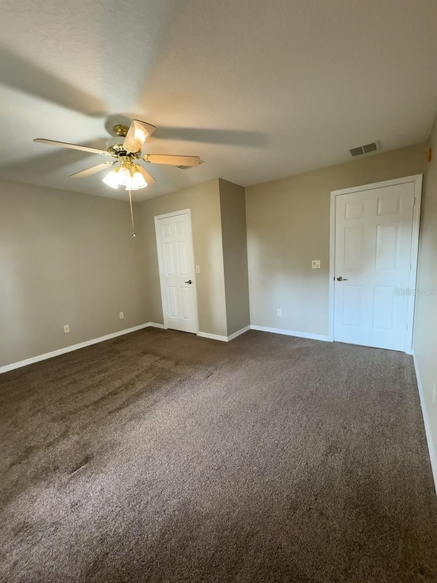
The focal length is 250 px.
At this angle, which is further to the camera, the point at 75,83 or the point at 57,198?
the point at 57,198

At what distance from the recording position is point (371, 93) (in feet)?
5.98

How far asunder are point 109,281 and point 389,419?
4234mm

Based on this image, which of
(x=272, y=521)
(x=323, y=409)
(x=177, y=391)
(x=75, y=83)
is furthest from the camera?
(x=177, y=391)

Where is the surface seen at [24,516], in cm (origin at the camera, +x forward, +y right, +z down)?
(136, -108, 124)

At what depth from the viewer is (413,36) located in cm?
134

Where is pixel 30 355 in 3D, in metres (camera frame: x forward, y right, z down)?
(3.44, -2.63, 0.90)

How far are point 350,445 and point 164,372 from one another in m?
2.01

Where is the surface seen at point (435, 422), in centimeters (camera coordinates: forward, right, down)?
(153, 135, 81)

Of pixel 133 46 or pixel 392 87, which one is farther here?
pixel 392 87

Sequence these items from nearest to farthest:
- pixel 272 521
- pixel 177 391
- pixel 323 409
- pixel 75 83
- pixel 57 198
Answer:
pixel 272 521, pixel 75 83, pixel 323 409, pixel 177 391, pixel 57 198

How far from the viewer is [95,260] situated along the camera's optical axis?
4.13 m

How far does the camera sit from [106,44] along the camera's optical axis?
131 cm

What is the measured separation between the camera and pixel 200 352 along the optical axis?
3518 mm

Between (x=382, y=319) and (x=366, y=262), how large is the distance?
0.76 m

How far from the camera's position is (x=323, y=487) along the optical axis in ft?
4.71

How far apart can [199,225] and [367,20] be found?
2.88 meters

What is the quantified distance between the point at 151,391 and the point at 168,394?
198 mm

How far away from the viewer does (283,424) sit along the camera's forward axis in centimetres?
198

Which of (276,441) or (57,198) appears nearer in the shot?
(276,441)

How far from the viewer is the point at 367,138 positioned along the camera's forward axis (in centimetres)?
253

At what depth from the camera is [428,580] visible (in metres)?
1.01

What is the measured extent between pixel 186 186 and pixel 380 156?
2614 mm
